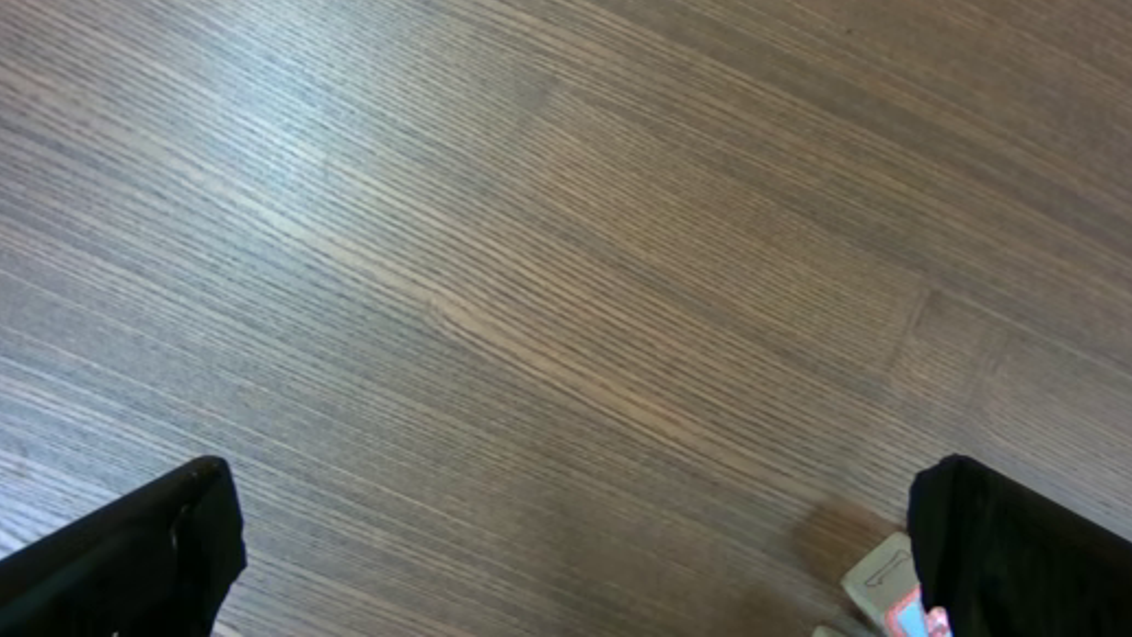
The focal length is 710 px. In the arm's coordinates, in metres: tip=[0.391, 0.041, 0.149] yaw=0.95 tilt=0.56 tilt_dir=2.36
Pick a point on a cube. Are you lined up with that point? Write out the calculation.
Cube: at (883, 583)
Going straight down, the gripper lands at: (540, 381)
Error right in the picture ≈ 0.118 m
Error up in the picture ≈ -0.068 m
Picture right, in the arm's axes = (cos(yaw), sin(yaw)) = (cos(0.95), sin(0.95)) = (0.582, 0.813)
Picture up, in the arm's axes = (-sin(yaw), cos(yaw)) = (-0.813, 0.582)
Move = error right × picture right + error up × picture up = 0.118 × (0.582, 0.813) + (-0.068) × (-0.813, 0.582) = (0.124, 0.056) m
Goal = tip + move = (0.391, 0.041) + (0.124, 0.056) = (0.515, 0.097) m
Length of the move = √(0.124² + 0.056²) = 0.136 m
Lined up (within 0.02 m)? 0.136 ≥ 0.02, so no
